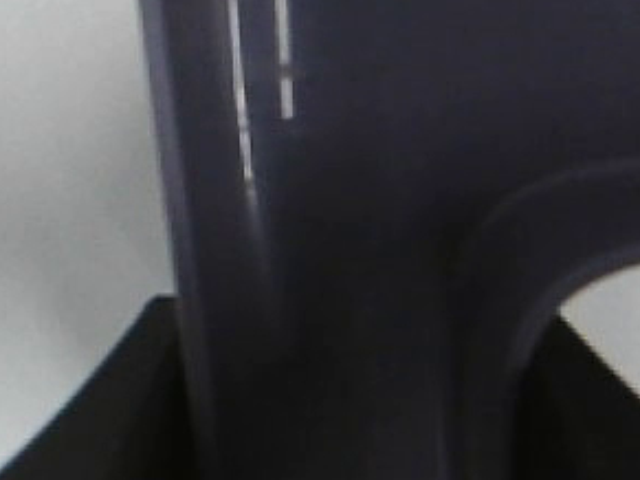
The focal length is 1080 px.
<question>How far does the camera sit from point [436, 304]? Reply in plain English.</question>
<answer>13.9 cm or so.</answer>
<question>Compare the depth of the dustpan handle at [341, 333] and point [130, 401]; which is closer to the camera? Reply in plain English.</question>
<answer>Should be point [130, 401].</answer>
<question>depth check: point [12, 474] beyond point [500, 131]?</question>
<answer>nope</answer>
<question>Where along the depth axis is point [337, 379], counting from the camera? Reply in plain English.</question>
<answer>13.8 cm from the camera.</answer>
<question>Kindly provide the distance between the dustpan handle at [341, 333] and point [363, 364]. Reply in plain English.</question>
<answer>I get 0.5 cm.</answer>
